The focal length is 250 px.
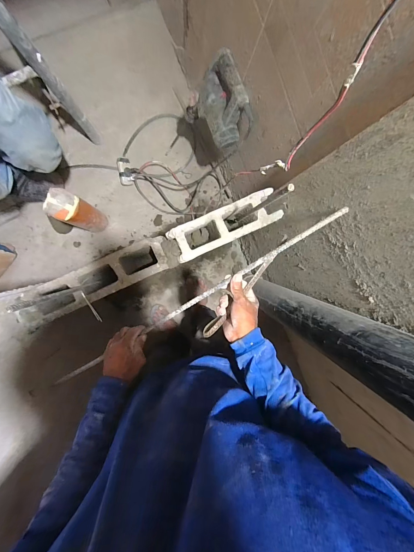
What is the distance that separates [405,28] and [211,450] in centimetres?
53.9

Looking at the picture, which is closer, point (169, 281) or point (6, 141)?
point (6, 141)

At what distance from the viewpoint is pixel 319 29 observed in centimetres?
41.6

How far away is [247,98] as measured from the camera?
2.364 ft

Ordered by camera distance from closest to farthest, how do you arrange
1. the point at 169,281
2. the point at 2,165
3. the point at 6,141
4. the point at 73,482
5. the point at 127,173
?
the point at 73,482 → the point at 6,141 → the point at 2,165 → the point at 127,173 → the point at 169,281

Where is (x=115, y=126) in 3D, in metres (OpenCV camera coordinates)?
(-0.439, -0.718, 1.208)

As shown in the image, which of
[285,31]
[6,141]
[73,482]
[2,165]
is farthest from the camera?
[2,165]

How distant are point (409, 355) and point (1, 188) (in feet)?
3.485

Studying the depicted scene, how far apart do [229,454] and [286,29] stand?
0.711 m

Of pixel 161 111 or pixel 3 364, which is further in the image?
pixel 161 111

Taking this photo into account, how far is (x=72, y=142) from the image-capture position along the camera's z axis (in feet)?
3.950

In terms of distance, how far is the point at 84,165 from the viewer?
1.232m

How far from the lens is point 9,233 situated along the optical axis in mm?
1262

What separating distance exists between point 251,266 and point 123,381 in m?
0.328

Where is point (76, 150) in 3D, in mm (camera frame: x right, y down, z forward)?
(-634, -607, 1222)

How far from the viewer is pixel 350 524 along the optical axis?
7.77 inches

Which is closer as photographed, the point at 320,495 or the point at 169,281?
the point at 320,495

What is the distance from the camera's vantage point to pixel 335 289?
609 millimetres

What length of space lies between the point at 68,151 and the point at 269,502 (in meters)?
1.466

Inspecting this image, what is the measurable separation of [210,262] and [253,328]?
36.34 inches

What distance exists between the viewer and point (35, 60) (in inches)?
26.33

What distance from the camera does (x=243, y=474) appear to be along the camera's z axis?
23.9cm

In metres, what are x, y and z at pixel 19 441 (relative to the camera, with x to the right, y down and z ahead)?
(-0.367, 0.323, 0.493)
